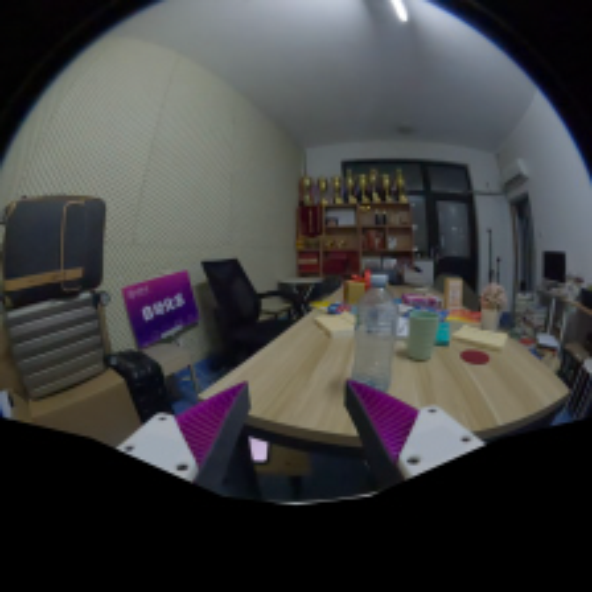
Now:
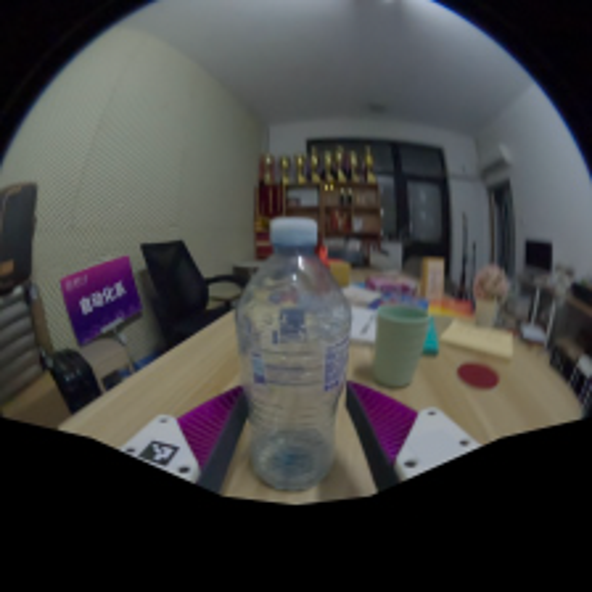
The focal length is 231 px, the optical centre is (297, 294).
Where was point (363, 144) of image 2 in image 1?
[394, 165]
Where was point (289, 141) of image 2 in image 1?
[325, 163]
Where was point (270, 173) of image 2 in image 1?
[310, 194]
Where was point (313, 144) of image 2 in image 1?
[347, 165]
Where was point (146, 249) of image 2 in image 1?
[206, 265]
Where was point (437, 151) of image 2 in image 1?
[463, 169]
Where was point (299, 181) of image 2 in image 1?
[337, 202]
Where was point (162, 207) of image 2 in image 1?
[216, 227]
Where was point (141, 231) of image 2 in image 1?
[197, 247]
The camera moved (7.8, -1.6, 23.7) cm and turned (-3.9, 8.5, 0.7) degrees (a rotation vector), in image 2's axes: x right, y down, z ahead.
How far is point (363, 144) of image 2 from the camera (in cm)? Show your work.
Match in image 1: (394, 165)
Lens distortion: too large to triangulate
Depth ≈ 307.3 cm
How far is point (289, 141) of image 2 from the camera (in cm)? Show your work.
Match in image 1: (325, 163)
Lens distortion: too large to triangulate
Depth ≈ 328.1 cm
